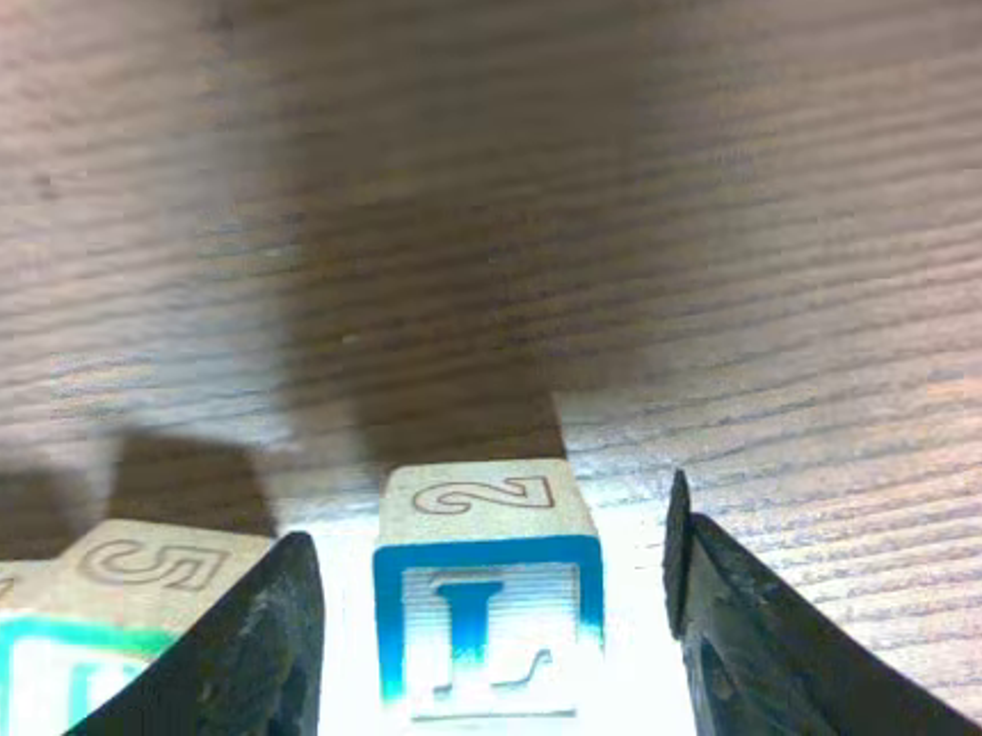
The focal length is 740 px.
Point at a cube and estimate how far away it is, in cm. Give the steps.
Position in the image: (485, 563)
Edges: (376, 594), (602, 584)
Span in the image = √((602 − 376)² + (594 − 584)²) = 226 px
Physical span ≈ 2.8 cm
Distance from the camera = focal length × physical span ÷ span in the image = 740 × 2.8 ÷ 226 = 9.2 cm
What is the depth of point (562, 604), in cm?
9.3
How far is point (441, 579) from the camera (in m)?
0.09
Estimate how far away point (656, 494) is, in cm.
12.5
